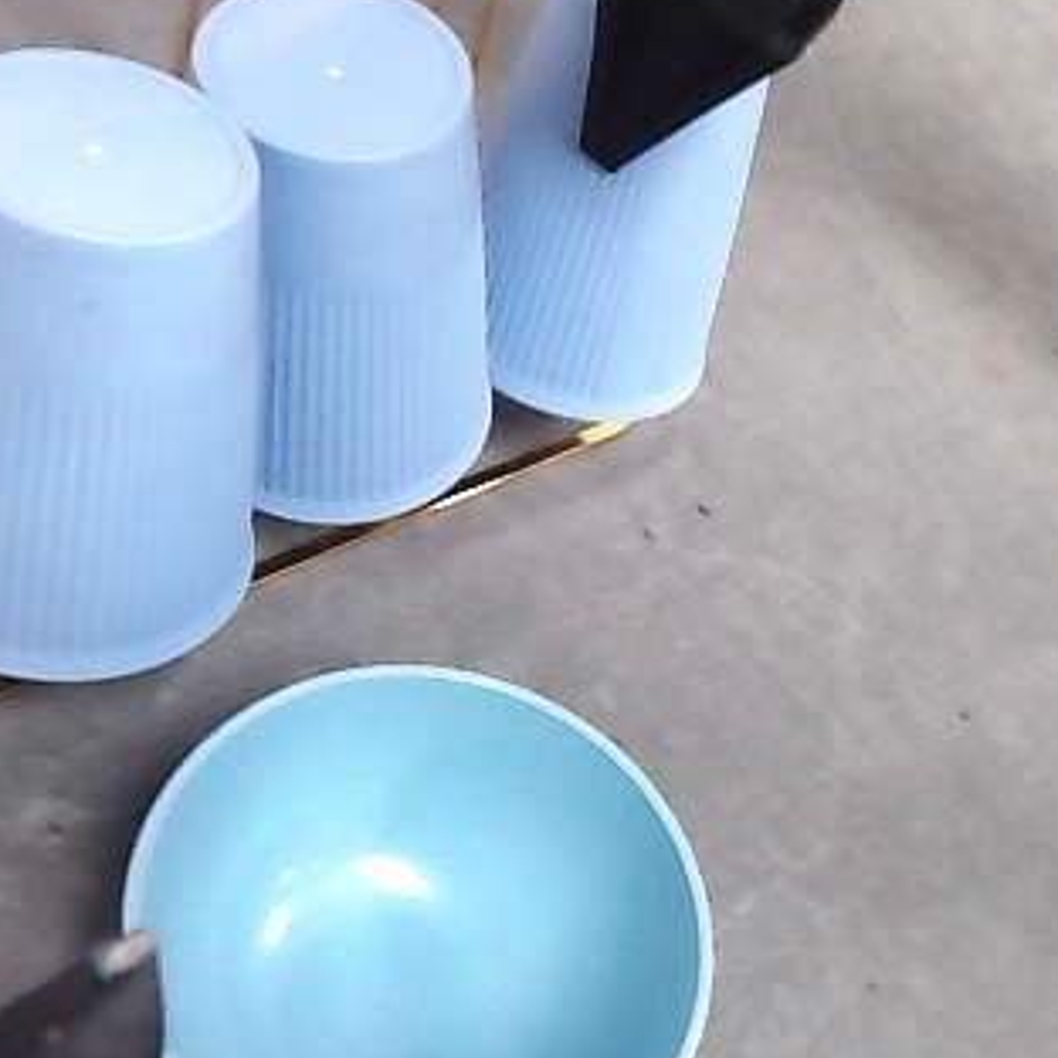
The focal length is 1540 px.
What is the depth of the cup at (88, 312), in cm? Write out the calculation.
Physical size ≈ 12.6 cm
Opposite edges: (31, 677), (128, 61)
Size in pixels = sqrt((128 - 31)^2 + (677 - 61)^2) = 624 px
Distance = focal length * physical size / size in pixels = 1540 * 12.6 / 624 = 31.1 cm
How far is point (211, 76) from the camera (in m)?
0.30
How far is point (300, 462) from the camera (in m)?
0.37
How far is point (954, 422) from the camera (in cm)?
56.1
